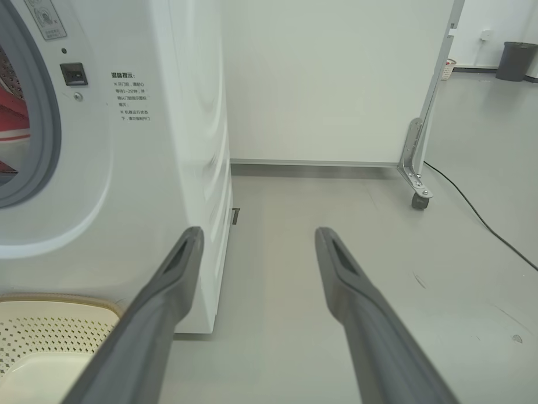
how wide would u say the dark bin is
Tell me briefly.
0.219 metres
Which one is less deep in the scene, the machine or the caster? Answer in a sentence.
The machine is in front.
How far does the camera sit from the dark bin? Tell me briefly.
Around 2.043 metres.
